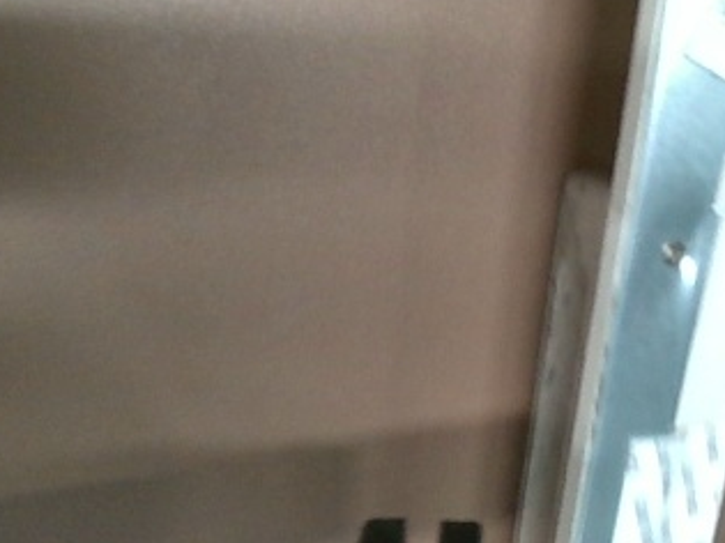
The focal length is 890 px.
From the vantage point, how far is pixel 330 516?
0.666 ft

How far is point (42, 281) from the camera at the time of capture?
0.167 meters

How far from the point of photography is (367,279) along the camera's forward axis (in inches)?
7.42

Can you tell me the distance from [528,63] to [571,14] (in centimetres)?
1.5

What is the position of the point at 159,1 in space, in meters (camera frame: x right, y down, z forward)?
(-0.035, -0.047, 0.159)

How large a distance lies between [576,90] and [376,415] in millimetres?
85

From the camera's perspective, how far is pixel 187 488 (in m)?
0.189

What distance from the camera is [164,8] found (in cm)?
16.0

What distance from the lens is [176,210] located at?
0.561 feet

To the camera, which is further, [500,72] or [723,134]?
[500,72]

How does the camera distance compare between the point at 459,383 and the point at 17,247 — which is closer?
the point at 17,247

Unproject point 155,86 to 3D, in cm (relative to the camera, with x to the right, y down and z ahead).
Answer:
(-3.6, -3.3, 16.3)

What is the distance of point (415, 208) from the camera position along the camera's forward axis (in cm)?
18.7

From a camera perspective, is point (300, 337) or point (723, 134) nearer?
point (723, 134)

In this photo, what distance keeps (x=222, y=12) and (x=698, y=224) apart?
9.7 cm

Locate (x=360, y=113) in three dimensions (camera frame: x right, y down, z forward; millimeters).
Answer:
(0, -31, 177)

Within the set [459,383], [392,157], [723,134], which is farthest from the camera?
[459,383]

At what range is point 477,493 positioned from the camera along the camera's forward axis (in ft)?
0.707

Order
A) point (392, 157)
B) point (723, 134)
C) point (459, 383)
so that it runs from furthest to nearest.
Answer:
1. point (459, 383)
2. point (392, 157)
3. point (723, 134)

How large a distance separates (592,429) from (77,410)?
9.9 cm

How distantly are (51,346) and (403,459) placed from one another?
0.079 metres

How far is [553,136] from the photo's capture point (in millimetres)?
193
